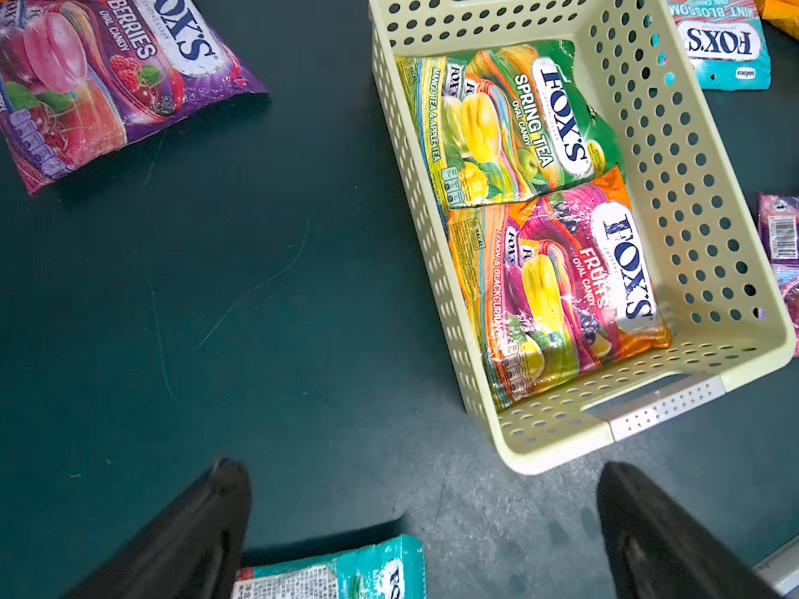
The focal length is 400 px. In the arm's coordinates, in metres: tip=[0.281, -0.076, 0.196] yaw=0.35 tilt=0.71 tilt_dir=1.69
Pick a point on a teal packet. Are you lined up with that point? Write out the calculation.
Teal packet: pixel (361, 588)
Where the gripper would land if lowered straight down: (372, 399)
Offset right in the image ≈ -0.005 m
Offset up in the image ≈ -0.097 m
Image right, in the arm's axes = (cos(yaw), sin(yaw)) = (cos(0.35), sin(0.35)) = (0.939, 0.343)
Image up, in the arm's axes = (-sin(yaw), cos(yaw)) = (-0.343, 0.939)
Move = offset right × image right + offset up × image up = -0.005 × (0.939, 0.343) + (-0.097) × (-0.343, 0.939) = (0.029, -0.093) m
Target = tip + move = (0.281, -0.076) + (0.029, -0.093) = (0.310, -0.169) m
Distance to move = √(0.029² + (-0.093)²) = 0.097 m
Lined up (within 0.02 m)? 0.097 ≥ 0.02, so no
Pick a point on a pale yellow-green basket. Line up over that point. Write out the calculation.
Pale yellow-green basket: pixel (602, 6)
Where the gripper would land if lowered straight down: (372, 399)
Offset right in the image ≈ 0.175 m
Offset up in the image ≈ 0.285 m
Image right, in the arm's axes = (cos(yaw), sin(yaw)) = (cos(0.35), sin(0.35)) = (0.939, 0.343)
Image up, in the arm's axes = (-sin(yaw), cos(yaw)) = (-0.343, 0.939)
Move = offset right × image right + offset up × image up = 0.175 × (0.939, 0.343) + 0.285 × (-0.343, 0.939) = (0.067, 0.328) m
Target = tip + move = (0.281, -0.076) + (0.067, 0.328) = (0.348, 0.252) m
Distance to move = √(0.067² + 0.328²) = 0.335 m
Lined up already (within 0.02 m)? 0.335 ≥ 0.02, so no
